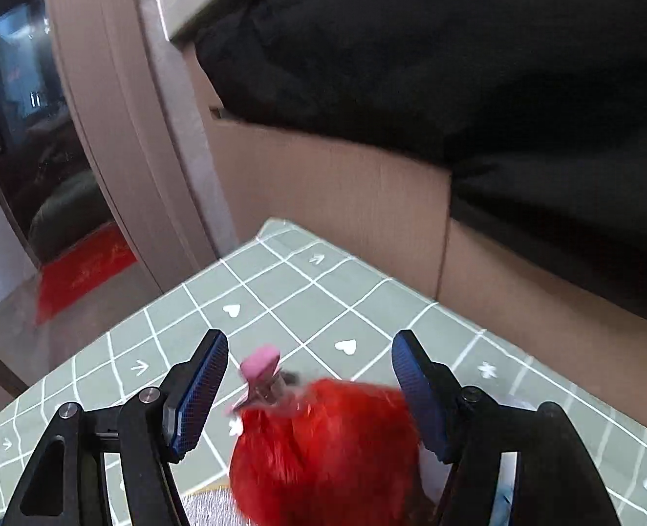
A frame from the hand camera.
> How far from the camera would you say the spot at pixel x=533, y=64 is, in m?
0.087 m
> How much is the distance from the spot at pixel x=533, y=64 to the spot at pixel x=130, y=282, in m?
1.424 m
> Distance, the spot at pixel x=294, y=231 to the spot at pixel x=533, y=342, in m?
0.267 m
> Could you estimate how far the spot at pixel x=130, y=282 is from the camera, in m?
1.136 m
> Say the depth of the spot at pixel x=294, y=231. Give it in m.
0.340 m
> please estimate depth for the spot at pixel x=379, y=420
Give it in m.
0.111 m
